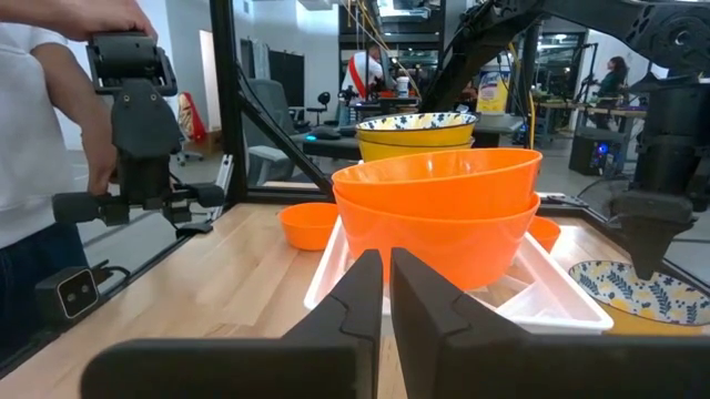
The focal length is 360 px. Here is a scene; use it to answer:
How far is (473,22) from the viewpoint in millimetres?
535

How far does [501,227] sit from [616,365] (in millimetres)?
138

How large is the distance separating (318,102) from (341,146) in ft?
16.029

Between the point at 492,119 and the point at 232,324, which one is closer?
the point at 232,324

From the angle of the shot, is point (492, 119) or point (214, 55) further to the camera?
point (492, 119)

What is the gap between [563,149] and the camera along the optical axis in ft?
17.598

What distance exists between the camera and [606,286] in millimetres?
420

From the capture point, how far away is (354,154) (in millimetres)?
1204

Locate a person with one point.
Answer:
(46,132)

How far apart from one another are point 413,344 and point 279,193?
0.762 meters

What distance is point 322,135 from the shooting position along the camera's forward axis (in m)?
1.298

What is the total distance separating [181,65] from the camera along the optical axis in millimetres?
4976

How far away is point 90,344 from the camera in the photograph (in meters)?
0.358

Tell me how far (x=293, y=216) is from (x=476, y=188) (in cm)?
49.2

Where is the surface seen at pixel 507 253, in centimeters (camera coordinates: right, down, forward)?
(7.8, 2.6, 17.9)

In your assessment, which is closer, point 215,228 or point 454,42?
point 454,42

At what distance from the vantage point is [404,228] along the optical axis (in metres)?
0.168

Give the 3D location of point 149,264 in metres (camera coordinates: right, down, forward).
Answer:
(-0.295, 0.091, 0.520)
